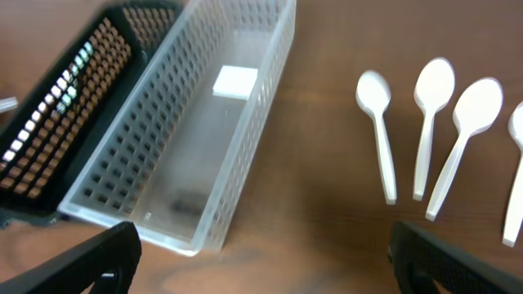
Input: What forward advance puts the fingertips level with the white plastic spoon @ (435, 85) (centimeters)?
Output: 24.2 cm
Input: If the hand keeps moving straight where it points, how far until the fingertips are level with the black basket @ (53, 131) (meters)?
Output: 0.217 m
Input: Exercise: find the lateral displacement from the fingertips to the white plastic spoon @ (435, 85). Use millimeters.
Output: 206 mm to the right
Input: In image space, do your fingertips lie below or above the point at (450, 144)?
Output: below
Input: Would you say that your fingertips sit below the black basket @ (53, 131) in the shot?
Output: yes
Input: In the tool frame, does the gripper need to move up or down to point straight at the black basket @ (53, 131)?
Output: down
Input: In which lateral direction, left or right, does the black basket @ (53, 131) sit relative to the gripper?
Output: left
